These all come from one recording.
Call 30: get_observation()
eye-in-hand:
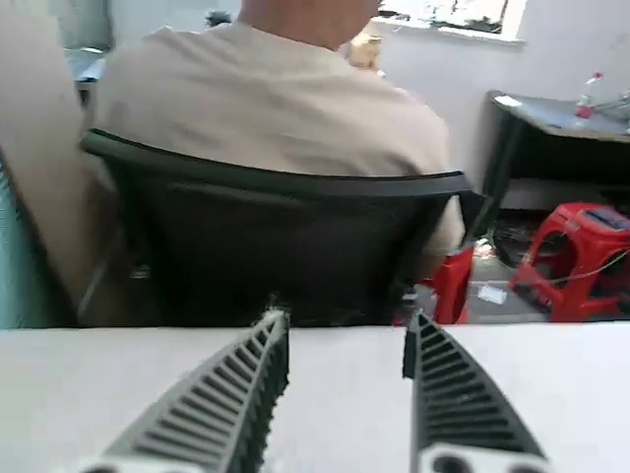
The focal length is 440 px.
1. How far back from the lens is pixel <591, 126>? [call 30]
~188.4 centimeters
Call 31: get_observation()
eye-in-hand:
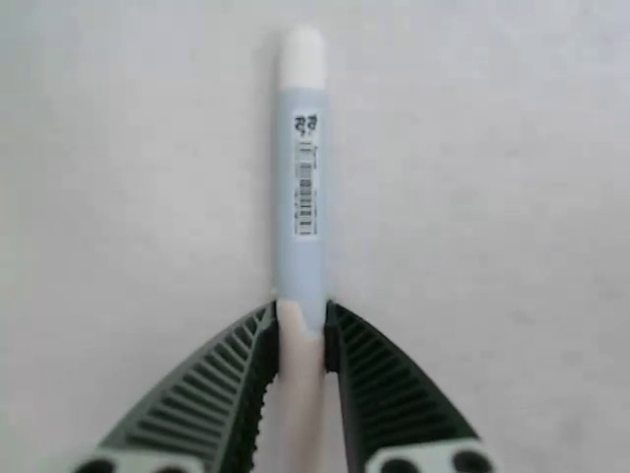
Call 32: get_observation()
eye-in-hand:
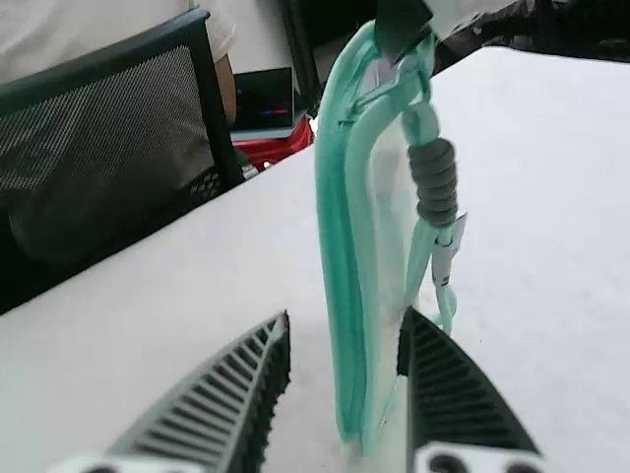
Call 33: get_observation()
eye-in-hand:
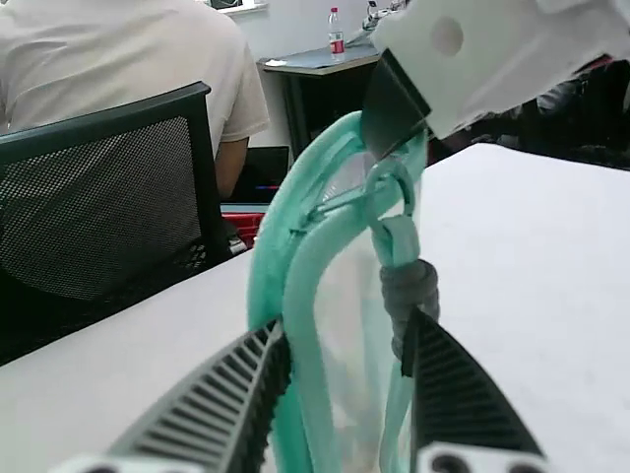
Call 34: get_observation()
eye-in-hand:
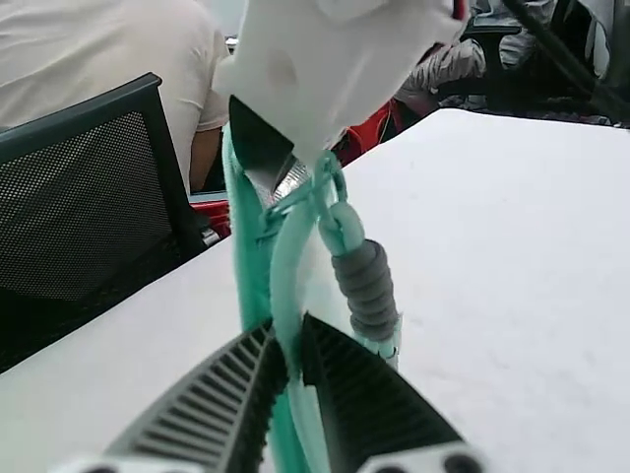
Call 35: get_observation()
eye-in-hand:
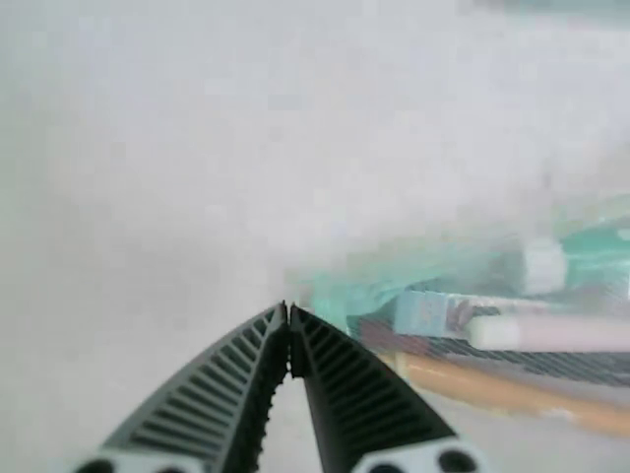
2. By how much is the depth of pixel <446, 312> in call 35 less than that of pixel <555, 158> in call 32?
28.4 centimeters
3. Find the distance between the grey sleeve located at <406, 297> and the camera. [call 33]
~13.4 centimeters
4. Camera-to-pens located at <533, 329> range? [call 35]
~15.2 centimeters
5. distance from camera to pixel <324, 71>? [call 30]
~53.4 centimeters
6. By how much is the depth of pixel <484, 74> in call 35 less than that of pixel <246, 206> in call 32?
34.9 centimeters
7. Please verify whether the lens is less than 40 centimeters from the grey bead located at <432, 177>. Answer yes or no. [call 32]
Yes
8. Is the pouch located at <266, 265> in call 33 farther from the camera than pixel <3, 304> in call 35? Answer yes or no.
No
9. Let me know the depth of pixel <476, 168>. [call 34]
~51.6 centimeters
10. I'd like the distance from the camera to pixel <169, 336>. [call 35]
~16.9 centimeters
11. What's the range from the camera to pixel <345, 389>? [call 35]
~9.9 centimeters
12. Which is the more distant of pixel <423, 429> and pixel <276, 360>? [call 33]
Pixel <276, 360>
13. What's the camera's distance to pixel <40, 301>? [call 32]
~44.1 centimeters
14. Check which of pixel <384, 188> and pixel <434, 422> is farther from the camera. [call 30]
Pixel <384, 188>
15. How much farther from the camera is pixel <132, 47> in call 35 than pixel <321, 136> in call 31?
2.5 centimeters
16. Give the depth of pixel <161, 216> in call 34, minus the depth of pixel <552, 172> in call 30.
-170.7 centimeters
